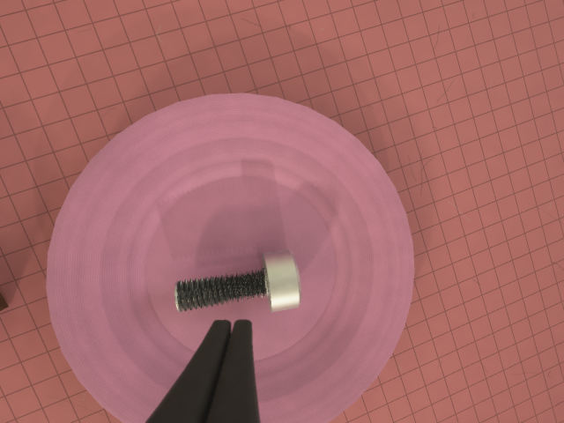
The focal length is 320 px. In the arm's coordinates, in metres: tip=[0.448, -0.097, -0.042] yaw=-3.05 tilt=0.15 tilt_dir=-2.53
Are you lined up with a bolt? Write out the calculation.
Bolt: pixel (224, 289)
Going straight down, the gripper lands at: (232, 286)
Error right in the image ≈ -0.004 m
Error up in the image ≈ -0.002 m
Image right, in the arm's axes = (cos(yaw), sin(yaw)) = (cos(-3.05), sin(-3.05)) = (-0.996, -0.091)
Image up, in the arm's axes = (-sin(yaw), cos(yaw)) = (0.091, -0.996)
Move = error right * image right + error up * image up = -0.004 * (-0.996, -0.091) + (-0.002) * (0.091, -0.996) = (0.004, 0.002) m
Goal = tip + move = (0.448, -0.097) + (0.004, 0.002) = (0.452, -0.095) m
Length of the move = sqrt(0.004^2 + 0.002^2) = 0.004 m
Lined up (within 0.02 m)? 0.004 < 0.02, so yes
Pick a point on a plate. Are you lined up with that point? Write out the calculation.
Plate: pixel (218, 220)
Going straight down, the gripper lands at: (232, 286)
Error right in the image ≈ -0.007 m
Error up in the image ≈ 0.031 m
Image right, in the arm's axes = (cos(yaw), sin(yaw)) = (cos(-3.05), sin(-3.05)) = (-0.996, -0.091)
Image up, in the arm's axes = (-sin(yaw), cos(yaw)) = (0.091, -0.996)
Move = error right * image right + error up * image up = -0.007 * (-0.996, -0.091) + 0.031 * (0.091, -0.996) = (0.010, -0.030) m
Goal = tip + move = (0.448, -0.097) + (0.010, -0.030) = (0.458, -0.127) m
Length of the move = sqrt(0.010^2 + (-0.030)^2) = 0.032 m
Lined up (within 0.02 m)? 0.032 >= 0.02, so no
